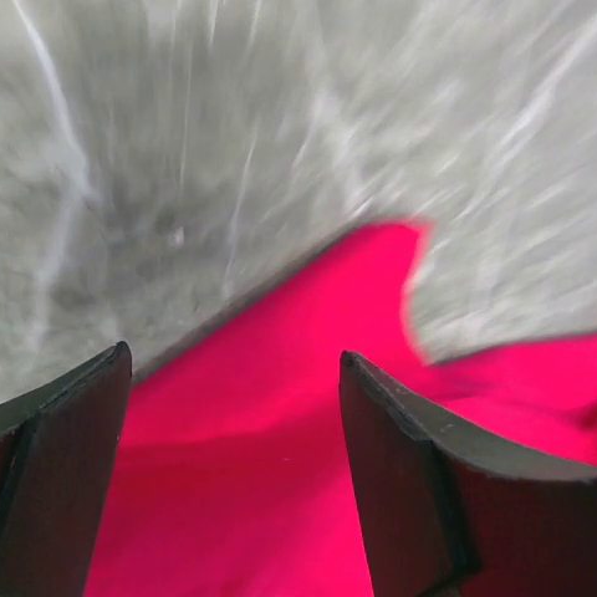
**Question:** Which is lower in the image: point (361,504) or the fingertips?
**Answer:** point (361,504)

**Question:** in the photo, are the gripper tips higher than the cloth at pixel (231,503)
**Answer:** yes

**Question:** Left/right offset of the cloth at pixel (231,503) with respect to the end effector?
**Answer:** left by 4 mm

